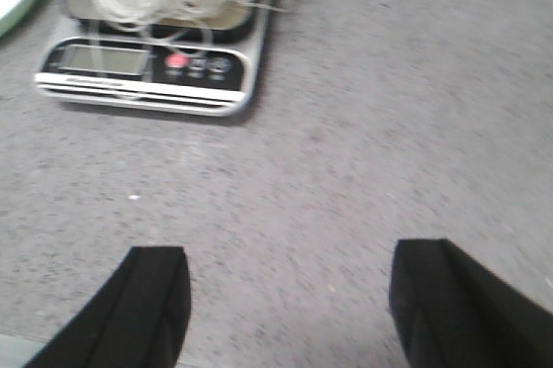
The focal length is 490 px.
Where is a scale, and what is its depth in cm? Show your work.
Position in the image: (111, 67)
Edges: (40, 65), (262, 49)
Size in the image = √((262 − 40)² + (65 − 49)²) = 223 px
True size ≈ 15.1 cm
Distance = focal length × true size / size in the image = 490 × 15.1 / 223 = 33.2 cm
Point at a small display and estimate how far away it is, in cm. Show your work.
Position in the image: (80, 57)
Edges: (64, 56), (145, 63)
Size in the image = √((145 − 64)² + (63 − 56)²) = 81 px
True size ≈ 5.7 cm
Distance = focal length × true size / size in the image = 490 × 5.7 / 81 = 34.5 cm
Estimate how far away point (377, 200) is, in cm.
29.4
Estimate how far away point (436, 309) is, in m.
0.086
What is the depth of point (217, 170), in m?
0.309
